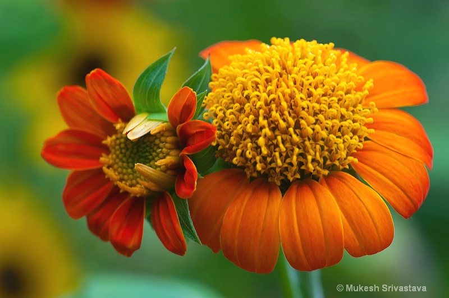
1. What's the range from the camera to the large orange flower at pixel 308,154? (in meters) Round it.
0.12 meters
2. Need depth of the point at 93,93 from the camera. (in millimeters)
128 millimeters
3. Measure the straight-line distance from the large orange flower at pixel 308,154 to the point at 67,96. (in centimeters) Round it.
5 centimeters
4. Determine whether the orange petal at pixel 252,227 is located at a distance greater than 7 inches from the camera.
no
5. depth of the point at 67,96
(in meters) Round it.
0.13 meters
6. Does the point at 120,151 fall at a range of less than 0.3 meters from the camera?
yes
